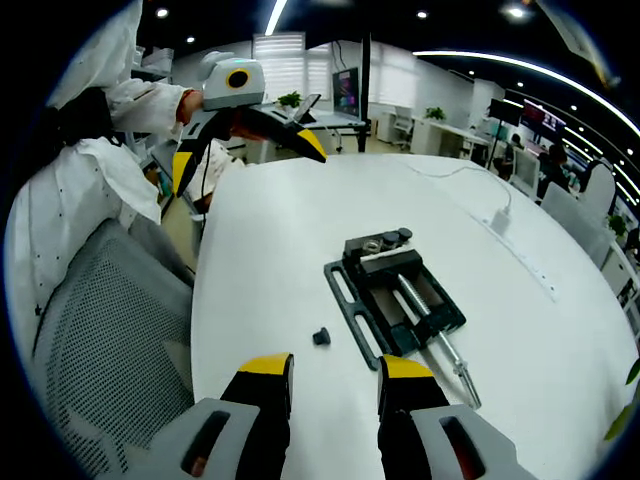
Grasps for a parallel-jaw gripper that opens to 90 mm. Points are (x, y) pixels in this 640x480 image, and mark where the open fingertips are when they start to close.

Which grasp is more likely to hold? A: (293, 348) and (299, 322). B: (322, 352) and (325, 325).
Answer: B

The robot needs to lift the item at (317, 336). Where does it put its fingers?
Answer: [[302, 339], [341, 340]]

